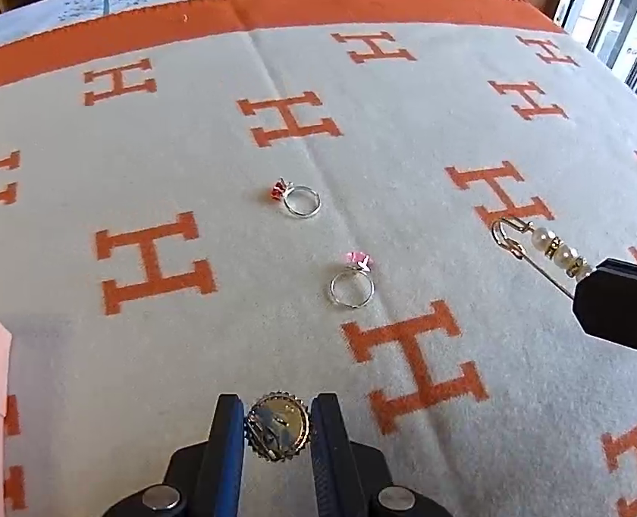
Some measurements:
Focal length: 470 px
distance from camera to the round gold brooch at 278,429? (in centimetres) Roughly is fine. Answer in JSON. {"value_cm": 12}
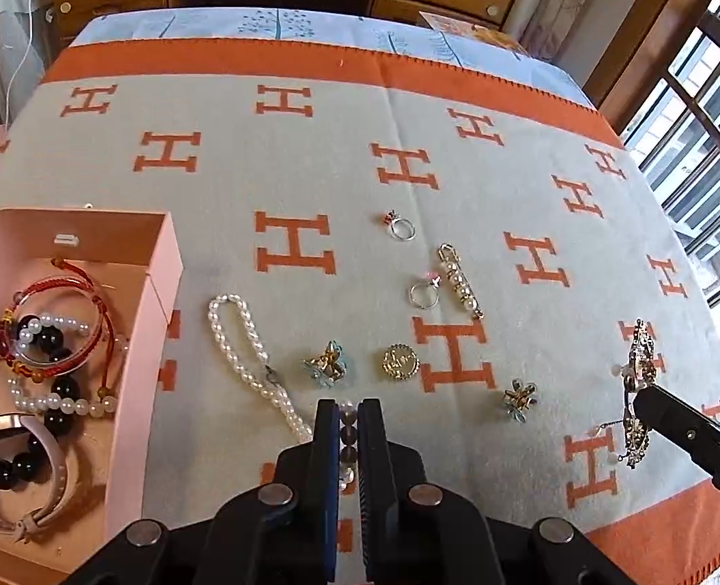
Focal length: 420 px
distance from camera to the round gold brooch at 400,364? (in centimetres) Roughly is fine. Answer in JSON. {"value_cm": 22}
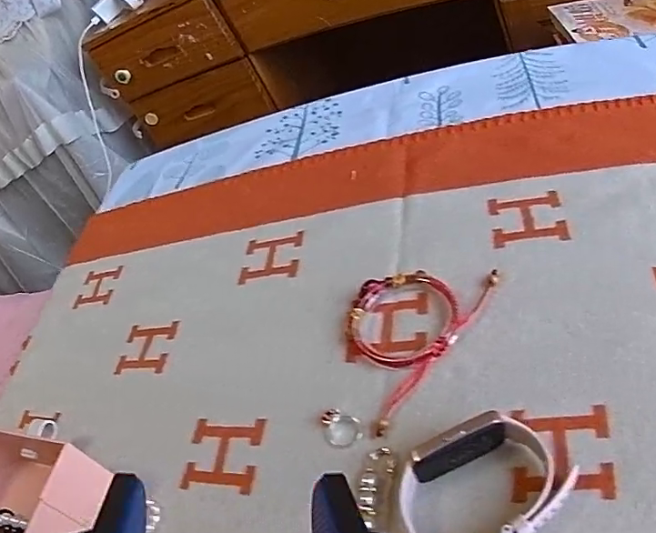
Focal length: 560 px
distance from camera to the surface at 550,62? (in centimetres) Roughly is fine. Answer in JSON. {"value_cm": 43}
